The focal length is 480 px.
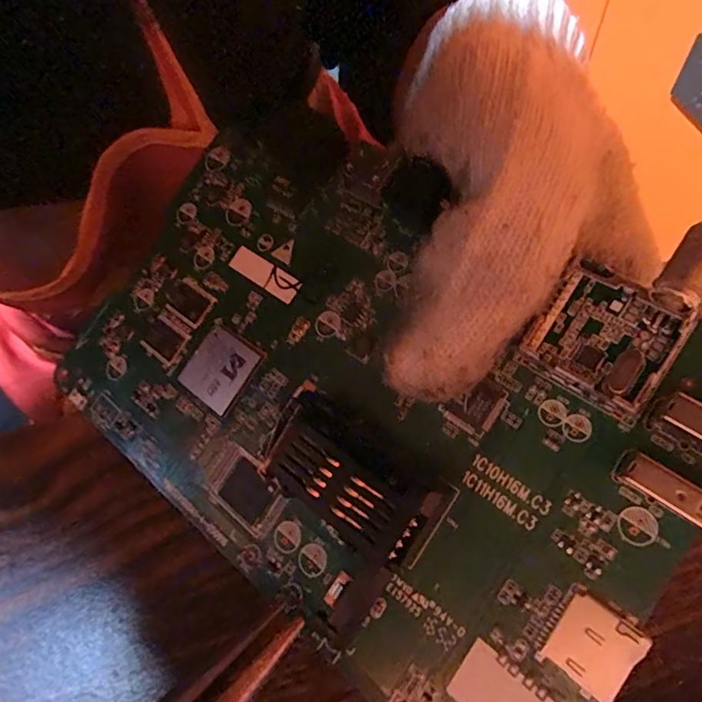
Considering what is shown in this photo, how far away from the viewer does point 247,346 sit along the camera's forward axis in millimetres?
136

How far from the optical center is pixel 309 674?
0.378ft

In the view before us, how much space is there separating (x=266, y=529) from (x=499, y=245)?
0.087m

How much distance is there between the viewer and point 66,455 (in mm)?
150

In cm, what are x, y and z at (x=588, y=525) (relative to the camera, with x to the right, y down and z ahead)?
(4.8, 3.5, 9.5)

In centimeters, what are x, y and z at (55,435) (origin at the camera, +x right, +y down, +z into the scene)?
(-8.7, 2.5, 15.3)

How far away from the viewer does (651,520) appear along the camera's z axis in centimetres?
9.0

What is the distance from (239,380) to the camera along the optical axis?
5.28 inches

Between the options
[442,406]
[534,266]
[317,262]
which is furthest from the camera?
[317,262]

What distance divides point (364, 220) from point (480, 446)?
0.220 feet

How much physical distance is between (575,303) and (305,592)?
0.090 meters

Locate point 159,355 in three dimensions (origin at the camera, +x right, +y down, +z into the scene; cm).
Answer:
(-5.5, 0.1, 14.7)

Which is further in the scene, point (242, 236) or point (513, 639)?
point (242, 236)

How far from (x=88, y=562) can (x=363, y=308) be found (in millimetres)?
98

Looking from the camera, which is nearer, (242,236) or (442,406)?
(442,406)

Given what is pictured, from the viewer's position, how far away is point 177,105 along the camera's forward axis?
6.87 inches

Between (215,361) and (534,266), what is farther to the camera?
(215,361)

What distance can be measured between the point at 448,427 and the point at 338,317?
0.134ft

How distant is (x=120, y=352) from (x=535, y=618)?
0.132 meters

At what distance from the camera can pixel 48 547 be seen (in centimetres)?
13.7

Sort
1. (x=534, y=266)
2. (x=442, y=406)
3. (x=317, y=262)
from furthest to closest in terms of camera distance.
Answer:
(x=317, y=262), (x=442, y=406), (x=534, y=266)

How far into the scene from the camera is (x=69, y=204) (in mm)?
254

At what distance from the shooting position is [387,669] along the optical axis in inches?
4.11
